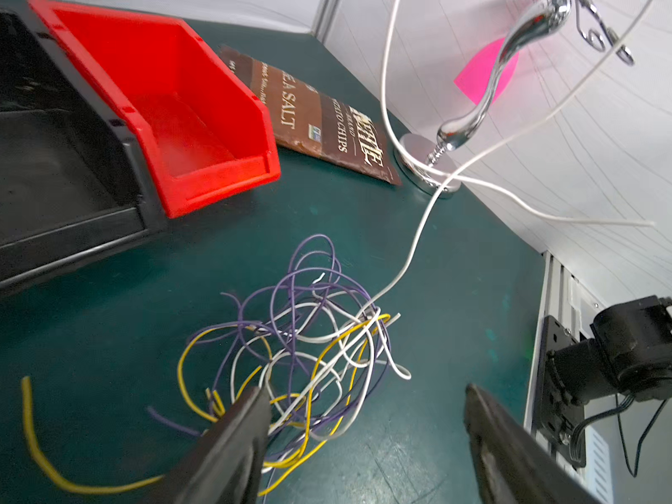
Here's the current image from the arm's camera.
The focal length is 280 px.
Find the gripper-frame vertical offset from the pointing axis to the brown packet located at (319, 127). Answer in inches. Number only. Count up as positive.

1.7

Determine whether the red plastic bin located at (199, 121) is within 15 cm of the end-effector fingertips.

No.

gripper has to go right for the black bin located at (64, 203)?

No.

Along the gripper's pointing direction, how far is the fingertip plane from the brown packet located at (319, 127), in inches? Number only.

14.7

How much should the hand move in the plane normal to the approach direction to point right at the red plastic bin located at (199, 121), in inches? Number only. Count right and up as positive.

[-7.7, 2.3]

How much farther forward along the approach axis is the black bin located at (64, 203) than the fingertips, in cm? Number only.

14.4

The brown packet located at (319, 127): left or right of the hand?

left

